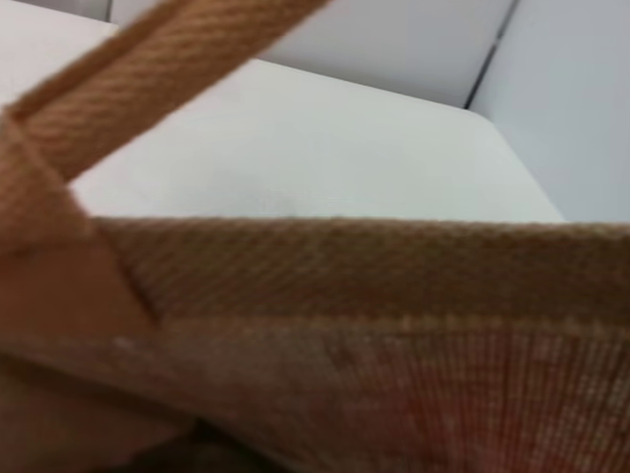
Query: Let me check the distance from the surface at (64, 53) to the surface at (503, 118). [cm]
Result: Around 43.0 centimetres, point to point.
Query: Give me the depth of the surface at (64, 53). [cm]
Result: Around 57.4 centimetres.
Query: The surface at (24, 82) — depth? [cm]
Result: Roughly 51.4 centimetres from the viewpoint.
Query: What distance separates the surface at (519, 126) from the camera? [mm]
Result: Approximately 702 millimetres.
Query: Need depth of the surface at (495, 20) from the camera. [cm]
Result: About 73.8 centimetres from the camera.
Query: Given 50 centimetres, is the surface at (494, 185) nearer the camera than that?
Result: No.
